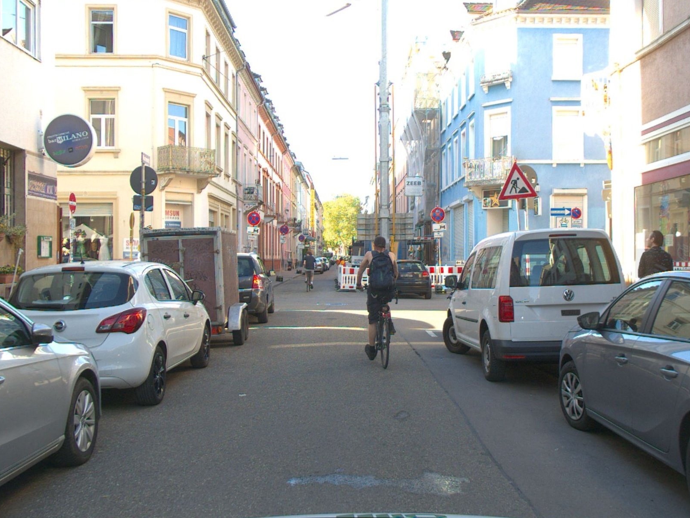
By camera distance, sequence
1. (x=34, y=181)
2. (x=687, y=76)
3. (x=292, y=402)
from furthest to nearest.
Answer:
(x=34, y=181) → (x=687, y=76) → (x=292, y=402)

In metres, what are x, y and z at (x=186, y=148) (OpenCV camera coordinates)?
(-6.41, -4.25, 28.18)

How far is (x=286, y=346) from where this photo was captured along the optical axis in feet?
39.4

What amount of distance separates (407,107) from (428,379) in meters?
37.3

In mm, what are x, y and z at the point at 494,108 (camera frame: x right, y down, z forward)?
(6334, -6043, 29297)

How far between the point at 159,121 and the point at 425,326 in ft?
57.5

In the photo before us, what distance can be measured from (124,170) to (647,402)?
26428 mm

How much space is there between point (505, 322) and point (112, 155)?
2358cm

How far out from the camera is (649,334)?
16.3 feet

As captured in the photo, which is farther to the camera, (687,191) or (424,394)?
(687,191)

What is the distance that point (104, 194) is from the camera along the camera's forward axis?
28407 millimetres

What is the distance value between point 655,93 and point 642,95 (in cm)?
54

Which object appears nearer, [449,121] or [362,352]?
[362,352]

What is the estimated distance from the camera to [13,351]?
4372 millimetres

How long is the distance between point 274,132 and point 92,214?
32151 mm

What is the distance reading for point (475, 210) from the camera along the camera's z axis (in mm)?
30787

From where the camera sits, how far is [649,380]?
475cm

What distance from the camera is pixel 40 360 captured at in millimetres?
4532

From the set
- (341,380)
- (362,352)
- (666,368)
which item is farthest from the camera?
(362,352)

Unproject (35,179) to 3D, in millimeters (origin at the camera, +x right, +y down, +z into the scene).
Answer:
(-5996, -1466, 13566)

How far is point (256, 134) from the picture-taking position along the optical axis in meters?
48.9

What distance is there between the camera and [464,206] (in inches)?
1312

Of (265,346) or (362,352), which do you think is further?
(265,346)
